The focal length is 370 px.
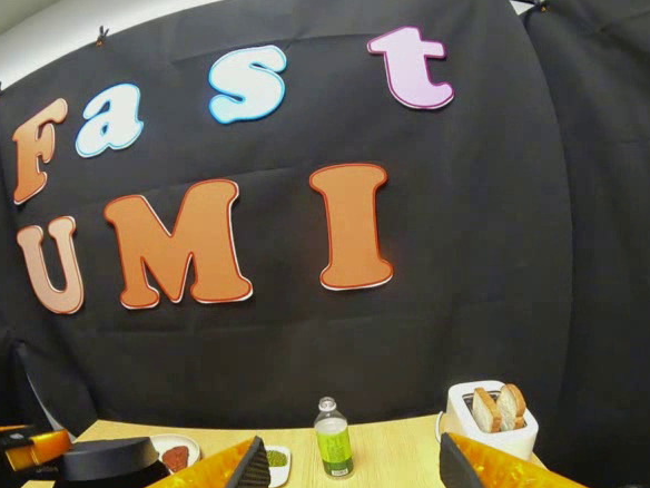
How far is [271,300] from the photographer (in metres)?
0.81

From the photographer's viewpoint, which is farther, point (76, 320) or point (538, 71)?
point (76, 320)

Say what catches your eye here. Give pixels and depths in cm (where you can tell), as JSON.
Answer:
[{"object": "bottle", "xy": [333, 439], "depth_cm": 54.6}, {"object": "rice cooker", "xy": [106, 465]}]

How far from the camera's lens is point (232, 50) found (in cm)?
77.2

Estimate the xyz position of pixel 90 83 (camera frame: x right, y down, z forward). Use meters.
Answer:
(-0.705, -0.572, 0.785)

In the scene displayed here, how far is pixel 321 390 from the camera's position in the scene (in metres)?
0.81

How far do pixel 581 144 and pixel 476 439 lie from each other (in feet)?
2.64

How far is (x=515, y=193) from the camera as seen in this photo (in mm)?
770

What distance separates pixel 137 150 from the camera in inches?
31.20

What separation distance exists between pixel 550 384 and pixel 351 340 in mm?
608

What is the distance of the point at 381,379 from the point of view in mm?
809

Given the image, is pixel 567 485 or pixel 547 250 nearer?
pixel 567 485

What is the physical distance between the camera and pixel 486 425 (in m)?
0.44

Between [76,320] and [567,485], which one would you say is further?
[76,320]

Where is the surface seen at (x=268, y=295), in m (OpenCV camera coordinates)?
(-0.131, 0.134, 0.805)

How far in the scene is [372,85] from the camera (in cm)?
76.9

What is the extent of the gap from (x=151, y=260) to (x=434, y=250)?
2.232ft

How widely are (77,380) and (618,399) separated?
5.069 feet
